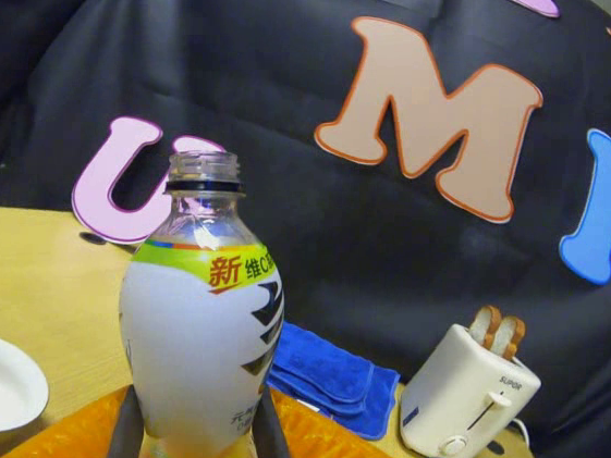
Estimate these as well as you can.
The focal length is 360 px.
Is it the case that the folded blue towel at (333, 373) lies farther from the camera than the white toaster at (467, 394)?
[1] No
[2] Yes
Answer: 2
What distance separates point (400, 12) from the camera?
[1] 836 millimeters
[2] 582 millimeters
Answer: 2
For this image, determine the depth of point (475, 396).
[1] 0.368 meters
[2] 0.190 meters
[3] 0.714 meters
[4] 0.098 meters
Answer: 1
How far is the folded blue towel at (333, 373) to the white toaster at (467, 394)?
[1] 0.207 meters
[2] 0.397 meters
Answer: 1
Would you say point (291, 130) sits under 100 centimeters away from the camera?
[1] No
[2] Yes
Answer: 2
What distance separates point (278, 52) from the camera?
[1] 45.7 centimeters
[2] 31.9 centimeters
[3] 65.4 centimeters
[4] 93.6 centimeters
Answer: 3
